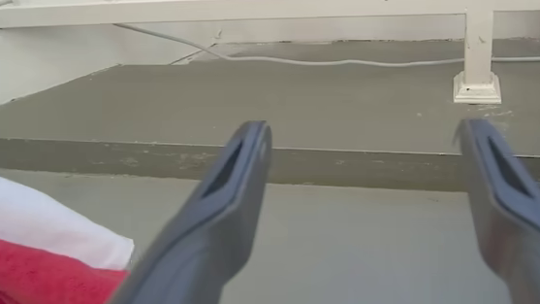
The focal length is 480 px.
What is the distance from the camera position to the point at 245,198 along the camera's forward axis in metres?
0.09

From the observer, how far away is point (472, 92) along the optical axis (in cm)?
67.5

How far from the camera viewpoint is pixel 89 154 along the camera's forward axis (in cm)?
85.2

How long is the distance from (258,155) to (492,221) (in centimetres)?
4.7

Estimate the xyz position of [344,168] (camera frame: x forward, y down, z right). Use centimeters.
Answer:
(68.6, 2.5, 10.9)

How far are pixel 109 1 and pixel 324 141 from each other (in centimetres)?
42.2

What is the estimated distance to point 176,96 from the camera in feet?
2.88

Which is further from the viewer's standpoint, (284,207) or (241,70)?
(241,70)

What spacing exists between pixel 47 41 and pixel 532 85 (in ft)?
2.89

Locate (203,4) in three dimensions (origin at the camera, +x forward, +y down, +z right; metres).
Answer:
(0.734, -0.227, -0.102)

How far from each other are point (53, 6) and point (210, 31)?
296 millimetres

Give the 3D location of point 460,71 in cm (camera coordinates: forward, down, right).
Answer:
(74.8, -13.2, 31.9)

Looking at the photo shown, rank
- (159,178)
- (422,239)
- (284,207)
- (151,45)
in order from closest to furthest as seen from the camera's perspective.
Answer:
(422,239), (284,207), (159,178), (151,45)

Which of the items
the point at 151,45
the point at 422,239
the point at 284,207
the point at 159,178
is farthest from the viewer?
the point at 151,45

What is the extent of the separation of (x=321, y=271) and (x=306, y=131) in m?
0.21

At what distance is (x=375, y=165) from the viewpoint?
2.181 ft

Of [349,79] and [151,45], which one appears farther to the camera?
[151,45]

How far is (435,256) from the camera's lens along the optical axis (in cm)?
58.7

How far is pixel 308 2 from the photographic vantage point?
2.196 ft

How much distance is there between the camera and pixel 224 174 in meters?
0.10

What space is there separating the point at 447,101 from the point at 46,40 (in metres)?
0.75

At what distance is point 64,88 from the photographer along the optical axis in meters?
0.99
